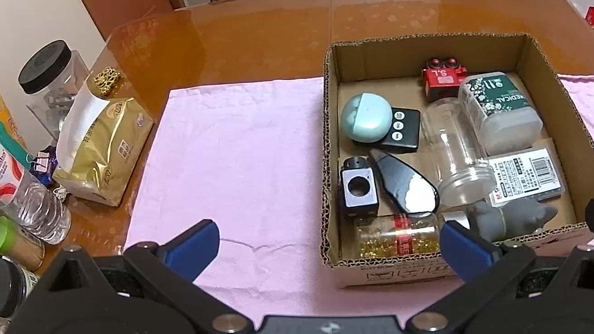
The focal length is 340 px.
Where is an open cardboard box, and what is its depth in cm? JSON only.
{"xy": [575, 114], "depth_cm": 27.1}
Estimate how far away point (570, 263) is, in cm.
7.5
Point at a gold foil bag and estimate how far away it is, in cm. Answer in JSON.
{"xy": [100, 146], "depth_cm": 33.8}
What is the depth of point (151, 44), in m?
0.551
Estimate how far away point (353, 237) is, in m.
0.279
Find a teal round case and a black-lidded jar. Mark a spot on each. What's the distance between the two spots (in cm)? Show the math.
Teal round case: pixel (365, 120), depth: about 32.9 cm
Black-lidded jar: pixel (48, 74), depth: about 32.2 cm
Offset in the image plane: about 40.6 cm
Depth offset = 32.9 - 32.2 = 0.7 cm
Straight-line distance = sqrt(offset in the image plane^2 + depth offset^2) = sqrt(40.6^2 + 0.7^2) = 40.6 cm
